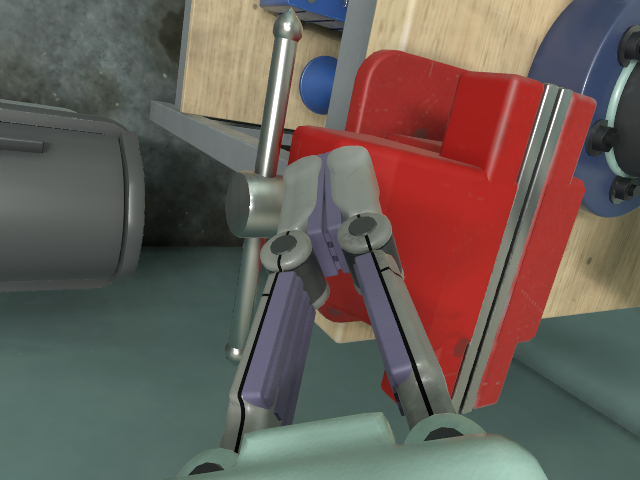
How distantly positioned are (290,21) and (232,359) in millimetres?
155

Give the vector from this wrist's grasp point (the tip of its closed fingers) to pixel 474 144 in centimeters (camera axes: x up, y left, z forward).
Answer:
(2.6, -5.4, 5.0)

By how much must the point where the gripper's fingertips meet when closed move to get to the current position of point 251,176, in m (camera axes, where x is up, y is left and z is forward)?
(0.018, 0.033, 0.079)

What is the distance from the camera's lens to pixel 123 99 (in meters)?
1.04

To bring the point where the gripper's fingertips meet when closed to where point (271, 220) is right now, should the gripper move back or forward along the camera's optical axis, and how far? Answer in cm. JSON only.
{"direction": "forward", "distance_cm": 8.0}

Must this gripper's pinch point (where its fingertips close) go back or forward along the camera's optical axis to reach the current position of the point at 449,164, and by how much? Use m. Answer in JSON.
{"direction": "forward", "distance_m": 0.048}

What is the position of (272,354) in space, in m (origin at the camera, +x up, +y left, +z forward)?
(-0.020, 0.008, 0.086)

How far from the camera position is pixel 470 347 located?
0.20 meters

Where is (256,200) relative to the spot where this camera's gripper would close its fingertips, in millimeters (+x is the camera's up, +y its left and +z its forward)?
(7, 30, 74)

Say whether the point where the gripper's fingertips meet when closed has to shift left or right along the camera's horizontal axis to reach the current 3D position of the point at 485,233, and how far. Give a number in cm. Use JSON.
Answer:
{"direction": "right", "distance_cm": 5.9}

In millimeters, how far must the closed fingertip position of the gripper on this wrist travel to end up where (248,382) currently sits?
60

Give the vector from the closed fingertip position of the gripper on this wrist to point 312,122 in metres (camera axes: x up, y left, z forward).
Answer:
(0.235, 0.019, 0.878)

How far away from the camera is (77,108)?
3.283 feet

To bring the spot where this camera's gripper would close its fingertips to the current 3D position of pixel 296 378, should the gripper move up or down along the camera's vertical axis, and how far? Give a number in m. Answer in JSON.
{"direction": "down", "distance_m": 0.036}

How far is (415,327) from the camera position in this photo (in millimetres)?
82

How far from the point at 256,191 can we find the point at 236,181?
14 mm

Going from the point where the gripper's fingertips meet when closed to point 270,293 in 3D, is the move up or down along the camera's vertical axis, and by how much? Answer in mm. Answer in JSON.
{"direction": "down", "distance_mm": 20}

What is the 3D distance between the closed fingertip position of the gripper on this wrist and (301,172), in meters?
0.01

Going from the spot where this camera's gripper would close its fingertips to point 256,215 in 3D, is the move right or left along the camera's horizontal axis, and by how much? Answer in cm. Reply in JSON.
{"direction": "left", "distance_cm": 3.0}

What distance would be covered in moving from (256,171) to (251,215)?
0.02 metres
